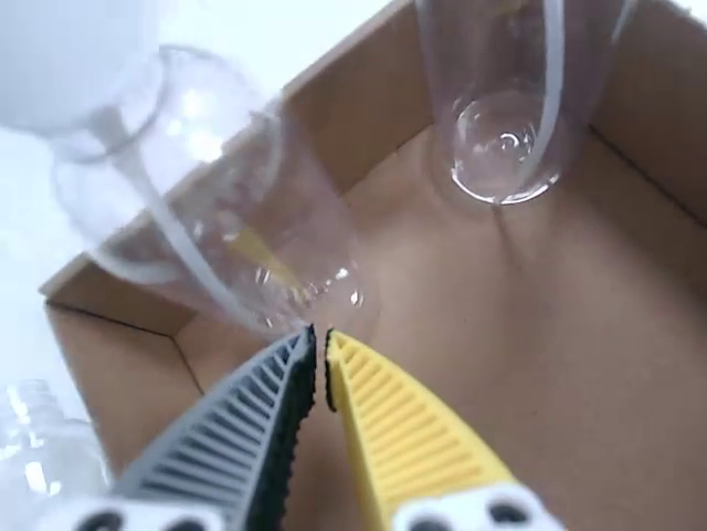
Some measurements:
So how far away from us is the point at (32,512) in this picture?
Estimated at 17.1 centimetres.

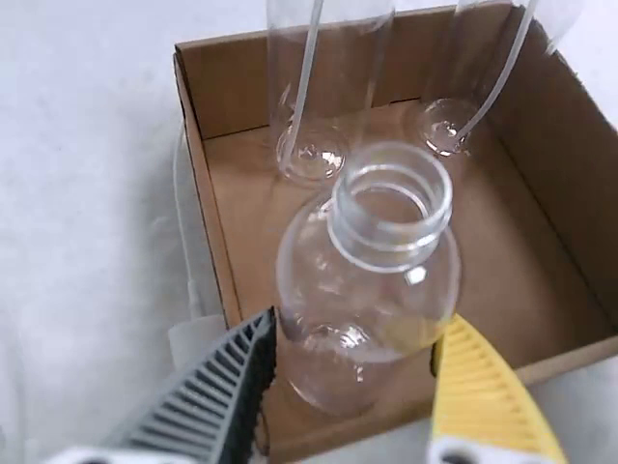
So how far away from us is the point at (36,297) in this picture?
Estimated at 19.4 centimetres.

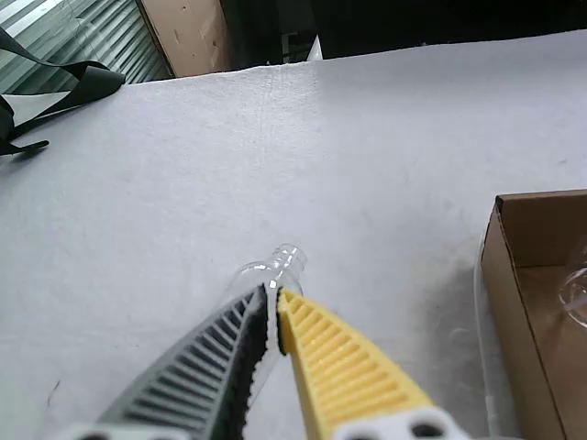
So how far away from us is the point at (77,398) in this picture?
Estimated at 22.1 centimetres.

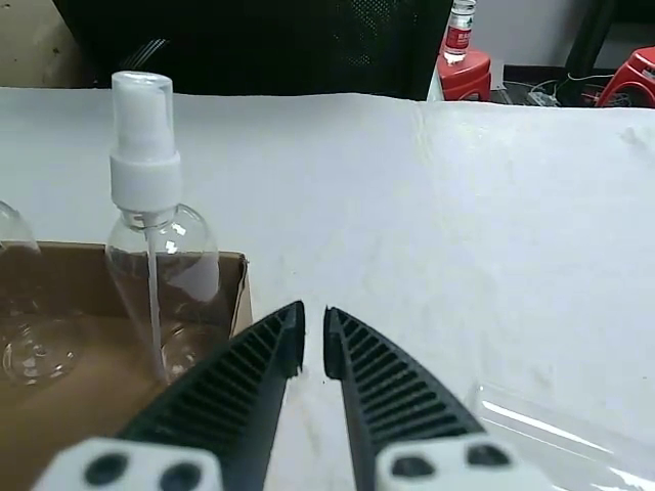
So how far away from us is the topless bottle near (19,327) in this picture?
Estimated at 23.9 centimetres.

